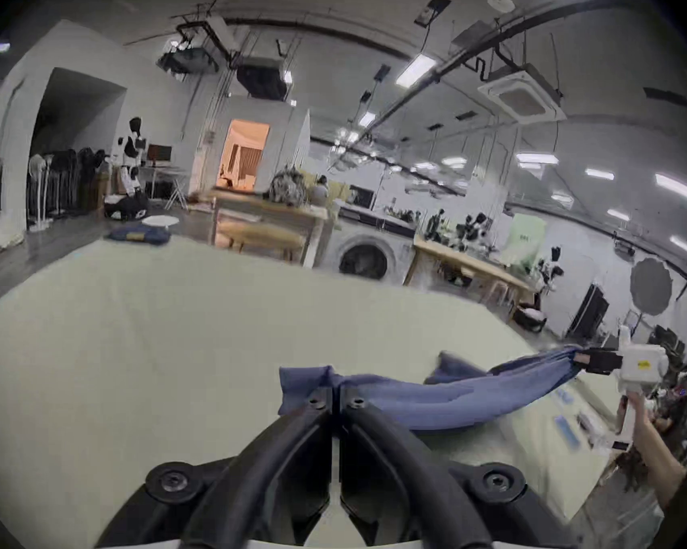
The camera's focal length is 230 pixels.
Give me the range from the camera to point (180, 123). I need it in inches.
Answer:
About 156in.
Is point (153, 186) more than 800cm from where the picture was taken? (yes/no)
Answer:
no
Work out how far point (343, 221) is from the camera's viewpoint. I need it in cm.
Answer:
Estimated at 148cm.
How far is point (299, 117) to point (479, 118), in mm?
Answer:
That's roughly 5997mm.
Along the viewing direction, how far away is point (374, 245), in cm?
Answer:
It's about 159cm away.
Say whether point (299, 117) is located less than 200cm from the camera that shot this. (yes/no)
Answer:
no
